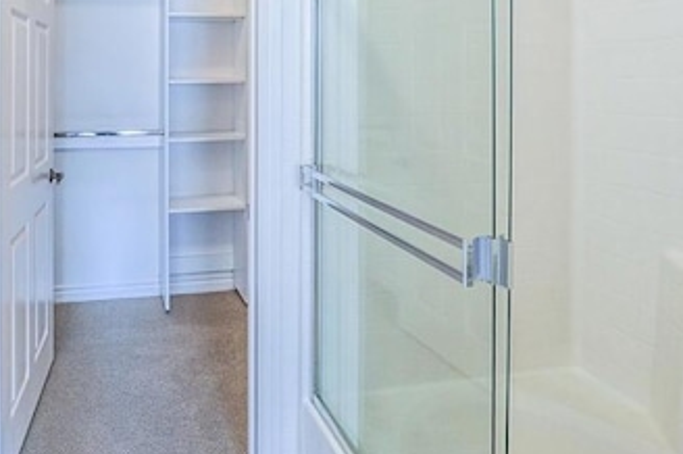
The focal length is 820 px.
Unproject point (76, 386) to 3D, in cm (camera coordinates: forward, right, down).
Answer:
(357, -105, 63)

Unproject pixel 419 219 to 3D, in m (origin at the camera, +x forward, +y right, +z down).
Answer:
(1.83, 0.18, -0.02)

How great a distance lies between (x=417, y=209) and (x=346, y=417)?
27.0 inches

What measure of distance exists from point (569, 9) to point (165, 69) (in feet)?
8.44

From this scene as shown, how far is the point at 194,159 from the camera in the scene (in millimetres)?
4964

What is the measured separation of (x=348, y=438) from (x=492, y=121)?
0.99m

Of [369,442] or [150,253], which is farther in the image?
[150,253]

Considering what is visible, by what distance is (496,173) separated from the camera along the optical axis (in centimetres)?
158

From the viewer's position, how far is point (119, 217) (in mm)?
4910

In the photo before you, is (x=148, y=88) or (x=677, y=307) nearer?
(x=677, y=307)

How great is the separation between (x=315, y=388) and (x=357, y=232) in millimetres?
558

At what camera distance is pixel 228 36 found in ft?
15.9

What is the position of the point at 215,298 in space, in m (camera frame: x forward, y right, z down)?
(4.88, -0.70, 0.40)

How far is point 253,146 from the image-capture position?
8.24 ft

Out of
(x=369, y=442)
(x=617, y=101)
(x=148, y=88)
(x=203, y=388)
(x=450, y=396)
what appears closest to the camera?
(x=450, y=396)

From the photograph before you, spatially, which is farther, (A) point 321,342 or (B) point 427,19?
(A) point 321,342

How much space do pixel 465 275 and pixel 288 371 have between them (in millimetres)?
1078

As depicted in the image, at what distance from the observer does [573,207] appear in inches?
106

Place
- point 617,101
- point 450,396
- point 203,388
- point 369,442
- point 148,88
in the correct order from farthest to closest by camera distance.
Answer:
point 148,88, point 203,388, point 617,101, point 369,442, point 450,396

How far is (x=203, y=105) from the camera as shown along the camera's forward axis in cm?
488

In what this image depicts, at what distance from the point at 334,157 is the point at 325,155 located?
0.20 ft

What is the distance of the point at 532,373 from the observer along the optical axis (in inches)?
104

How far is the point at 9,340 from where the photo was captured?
107 inches
